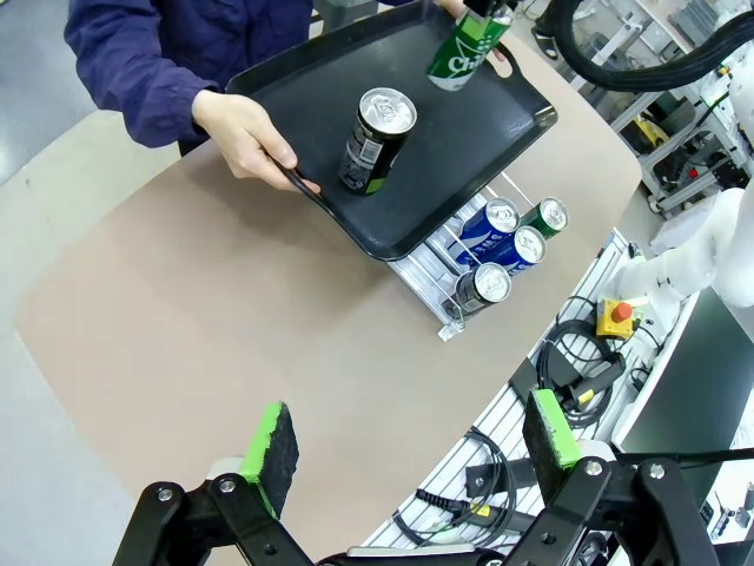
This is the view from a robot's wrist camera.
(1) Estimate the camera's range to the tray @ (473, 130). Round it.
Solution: 0.58m
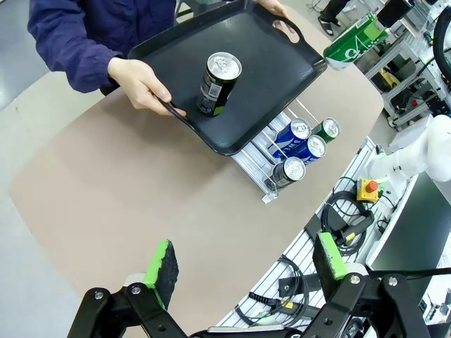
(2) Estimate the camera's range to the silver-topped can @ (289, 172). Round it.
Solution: 0.52m
